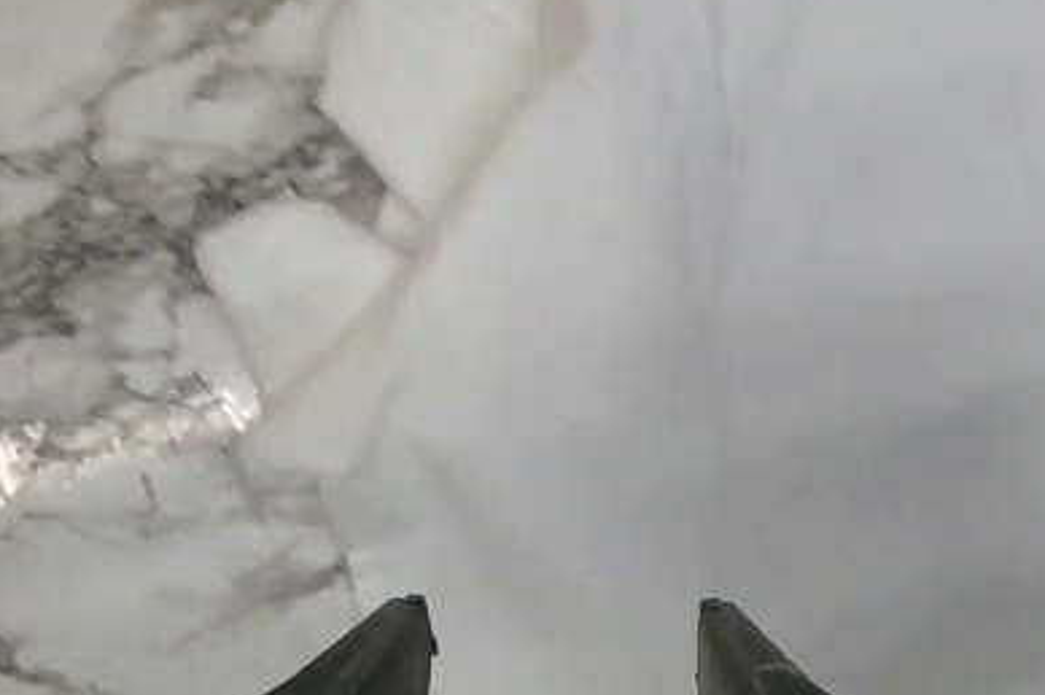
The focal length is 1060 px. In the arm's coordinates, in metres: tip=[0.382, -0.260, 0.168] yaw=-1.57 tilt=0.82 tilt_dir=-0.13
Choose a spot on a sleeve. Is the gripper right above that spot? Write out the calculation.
Sleeve: pixel (426, 90)
Spot straight below the gripper: (512, 524)
Error right in the image ~ -0.022 m
Error up in the image ~ 0.119 m
Image right, in the arm's axes = (cos(yaw), sin(yaw)) = (cos(-1.57), sin(-1.57)) = (0.001, -1.000)
Image up, in the arm's axes = (-sin(yaw), cos(yaw)) = (1.000, 0.001)
Move = error right * image right + error up * image up = -0.022 * (0.001, -1.000) + 0.119 * (1.000, 0.001) = (0.119, 0.022) m
New position = tip + move = (0.382, -0.260) + (0.119, 0.022) = (0.501, -0.238) m
Length of the move = sqrt(0.119**2 + 0.022**2) = 0.121 m
Lined up (within 0.02 m)? 0.121 >= 0.02, so no
